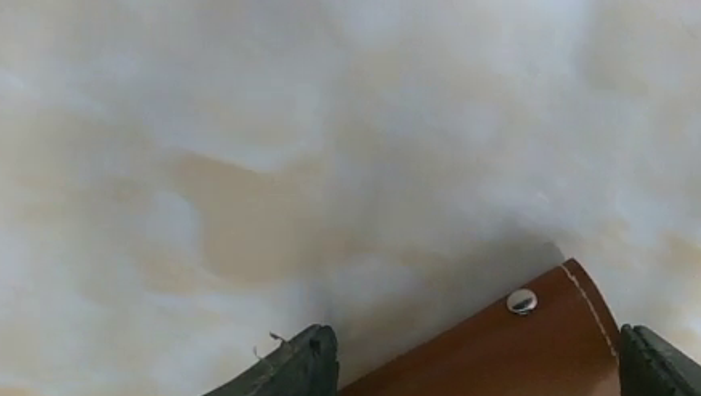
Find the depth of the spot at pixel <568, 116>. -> 0.149 metres
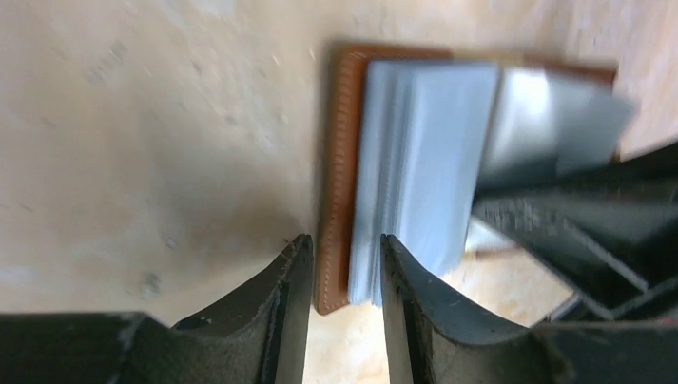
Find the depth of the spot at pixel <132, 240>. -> 0.116 metres
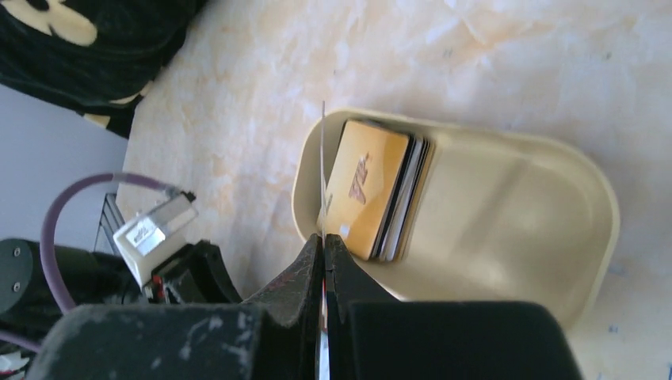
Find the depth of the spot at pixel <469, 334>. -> 0.032 metres
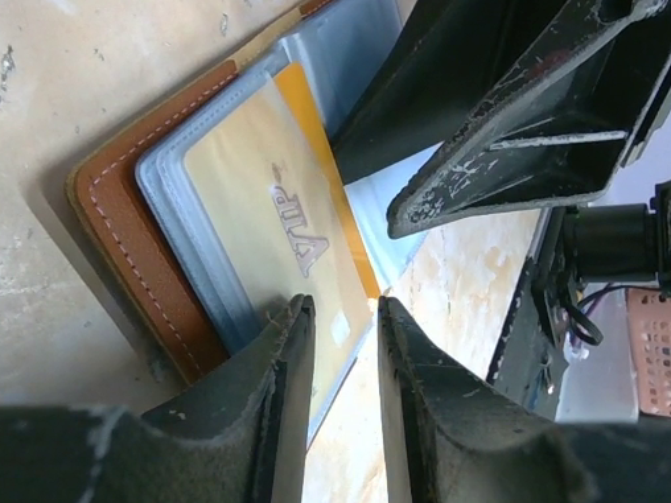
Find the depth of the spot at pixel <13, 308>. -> 0.100 metres
